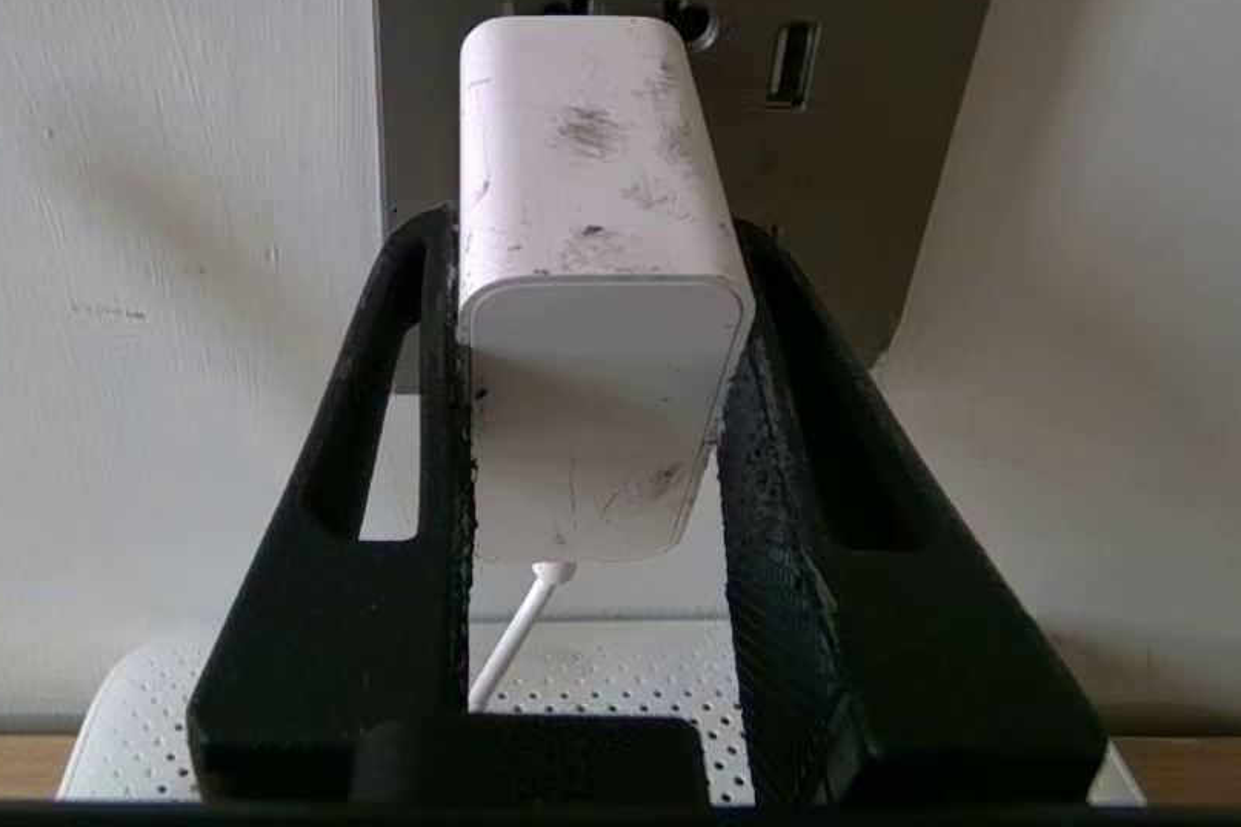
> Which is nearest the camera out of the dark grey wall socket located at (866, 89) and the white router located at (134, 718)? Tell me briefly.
Going with the dark grey wall socket.
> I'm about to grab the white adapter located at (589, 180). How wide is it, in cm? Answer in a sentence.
I'd say 2.8 centimetres.
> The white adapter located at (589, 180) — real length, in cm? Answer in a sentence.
My estimate is 6.7 centimetres.
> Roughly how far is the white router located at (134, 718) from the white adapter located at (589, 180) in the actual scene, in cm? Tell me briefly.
Roughly 15.1 centimetres in a straight line.
